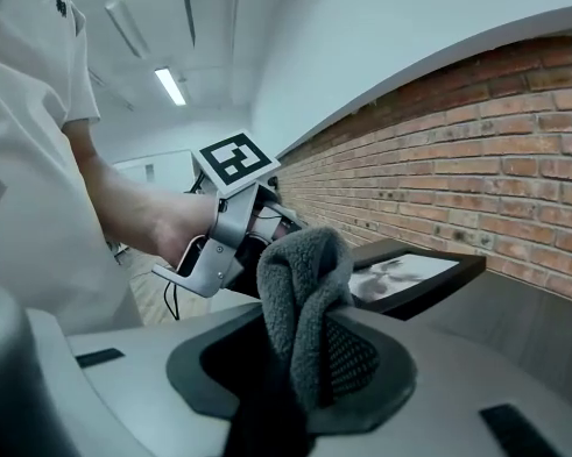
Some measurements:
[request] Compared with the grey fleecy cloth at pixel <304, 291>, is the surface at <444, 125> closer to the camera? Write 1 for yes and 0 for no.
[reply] 0
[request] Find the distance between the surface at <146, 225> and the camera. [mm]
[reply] It's roughly 144 millimetres from the lens.
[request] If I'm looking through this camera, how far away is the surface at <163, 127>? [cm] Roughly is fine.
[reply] Looks like 331 centimetres.
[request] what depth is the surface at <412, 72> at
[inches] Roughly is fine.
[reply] 15 inches.
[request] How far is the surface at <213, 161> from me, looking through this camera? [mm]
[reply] Looks like 153 millimetres.
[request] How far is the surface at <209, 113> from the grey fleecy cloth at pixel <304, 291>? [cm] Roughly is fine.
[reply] My estimate is 471 centimetres.
